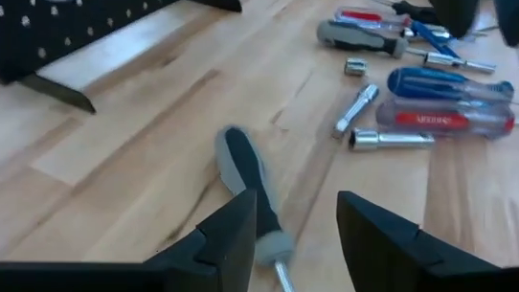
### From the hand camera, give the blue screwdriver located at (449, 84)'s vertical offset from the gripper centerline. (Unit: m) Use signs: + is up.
0.017

